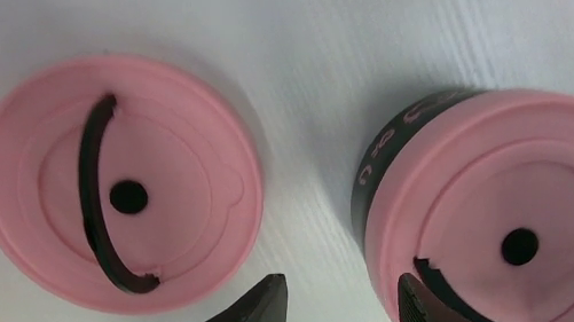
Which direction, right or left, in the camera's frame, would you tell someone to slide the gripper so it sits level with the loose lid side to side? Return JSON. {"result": "left"}
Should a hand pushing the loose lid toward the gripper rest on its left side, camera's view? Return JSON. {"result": "yes"}
